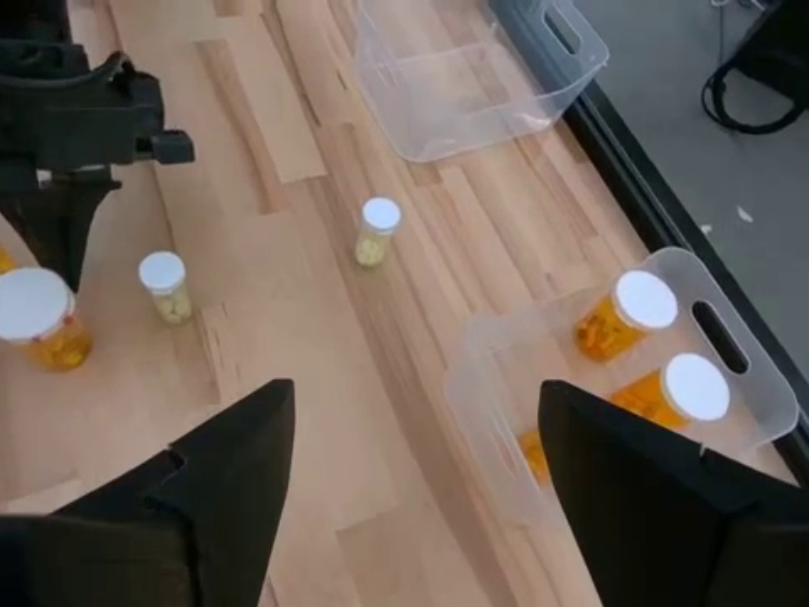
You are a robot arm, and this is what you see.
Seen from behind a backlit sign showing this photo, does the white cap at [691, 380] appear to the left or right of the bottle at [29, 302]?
left
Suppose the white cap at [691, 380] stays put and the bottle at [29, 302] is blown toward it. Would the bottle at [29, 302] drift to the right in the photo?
yes
